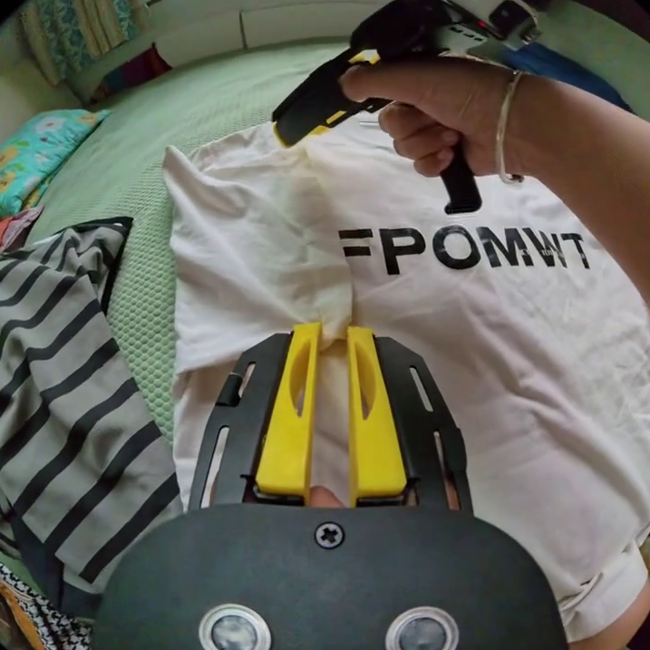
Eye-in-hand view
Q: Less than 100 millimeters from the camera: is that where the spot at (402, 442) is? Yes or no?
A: Yes.
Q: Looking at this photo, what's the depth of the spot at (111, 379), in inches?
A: 5.8 inches.
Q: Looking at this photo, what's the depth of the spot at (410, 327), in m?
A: 0.173 meters from the camera.
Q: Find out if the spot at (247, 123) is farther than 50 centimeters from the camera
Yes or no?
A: No.
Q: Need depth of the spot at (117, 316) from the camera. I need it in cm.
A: About 18.4 centimeters.
